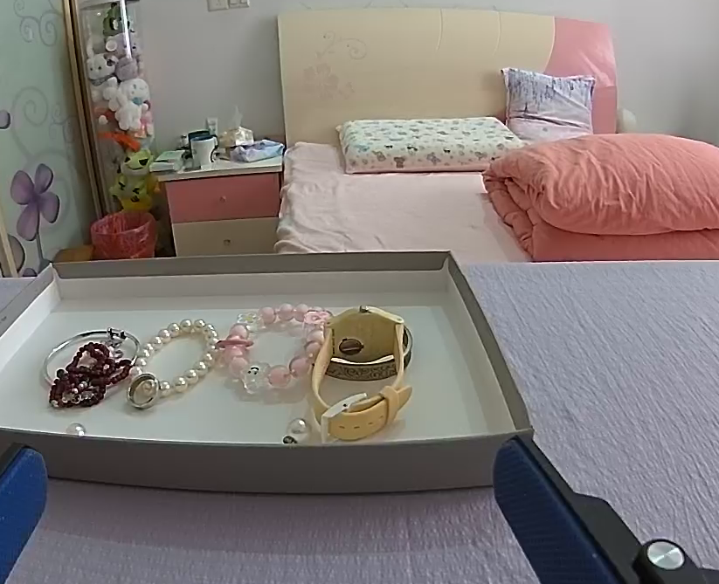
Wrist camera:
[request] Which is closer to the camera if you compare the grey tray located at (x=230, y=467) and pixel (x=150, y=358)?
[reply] the grey tray located at (x=230, y=467)
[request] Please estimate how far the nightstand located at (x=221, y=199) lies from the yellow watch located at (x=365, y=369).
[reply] about 1.77 metres
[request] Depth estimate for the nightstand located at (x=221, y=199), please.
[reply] about 1.96 metres
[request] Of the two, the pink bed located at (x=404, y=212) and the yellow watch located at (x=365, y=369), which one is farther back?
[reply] the pink bed
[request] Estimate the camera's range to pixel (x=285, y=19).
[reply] about 1.94 metres
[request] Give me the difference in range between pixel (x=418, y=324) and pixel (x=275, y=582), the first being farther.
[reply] about 0.18 metres
